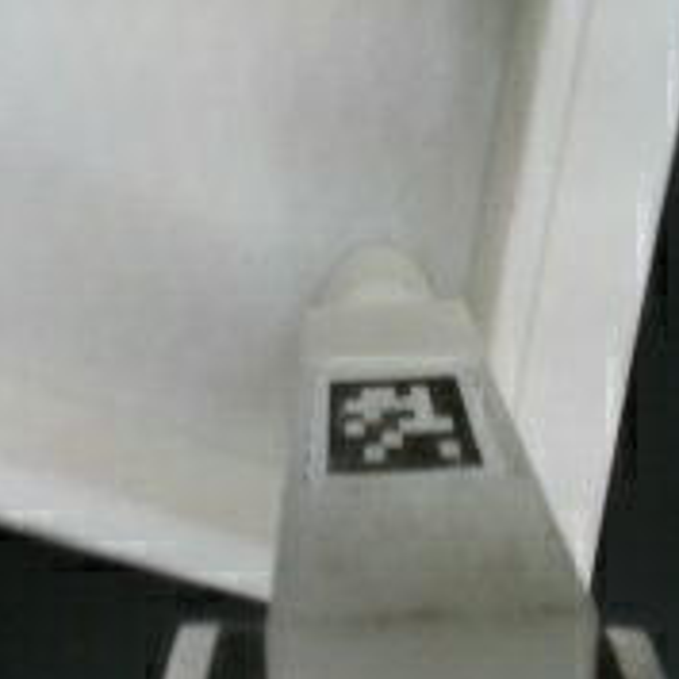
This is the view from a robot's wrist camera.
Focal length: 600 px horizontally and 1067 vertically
range to the spot at (101, 627) = 16 centimetres
camera-to-spot at (508, 67) distance = 13 centimetres
true distance the spot at (665, 435) to the spot at (163, 550) = 12 centimetres
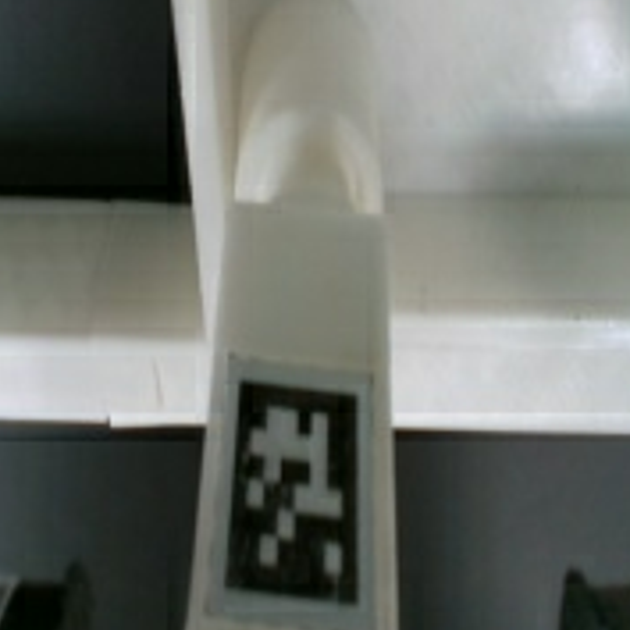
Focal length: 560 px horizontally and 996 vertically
range to the spot at (172, 254) = 16 centimetres
camera-to-spot at (581, 357) distance = 15 centimetres
true distance the spot at (172, 254) to the spot at (147, 62) = 3 centimetres
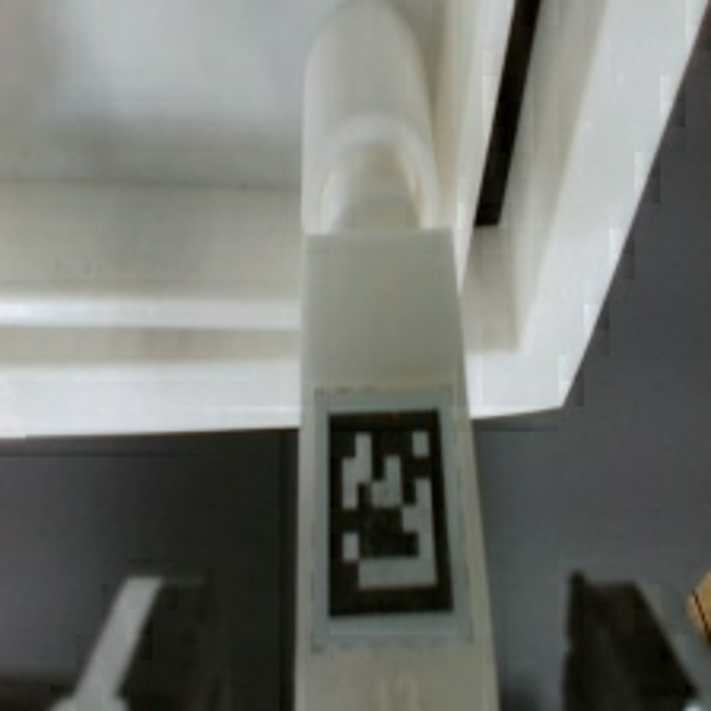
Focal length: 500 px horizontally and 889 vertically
range to the spot at (563, 280) = 13 centimetres
camera-to-spot at (423, 131) distance = 11 centimetres
true distance the spot at (315, 595) to the spot at (563, 280) = 9 centimetres
